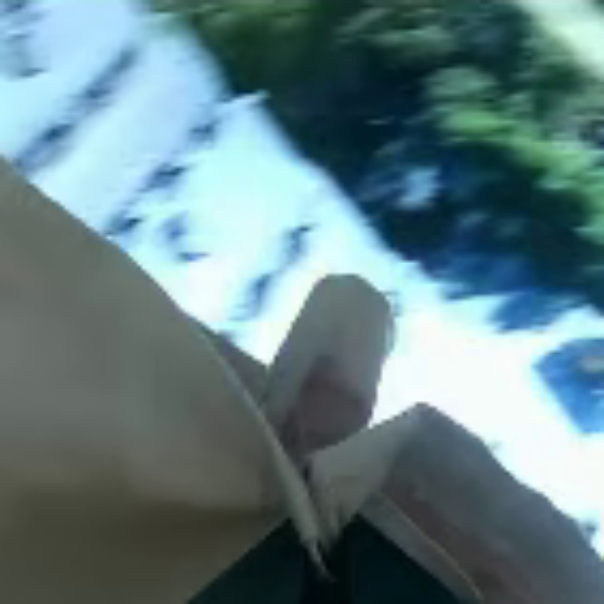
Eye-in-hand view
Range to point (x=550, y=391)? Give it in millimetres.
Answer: 308
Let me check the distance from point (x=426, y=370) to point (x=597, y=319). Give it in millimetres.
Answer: 56
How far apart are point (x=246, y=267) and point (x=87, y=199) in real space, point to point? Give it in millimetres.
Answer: 60
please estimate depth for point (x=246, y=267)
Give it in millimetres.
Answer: 332
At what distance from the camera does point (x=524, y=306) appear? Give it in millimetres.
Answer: 321
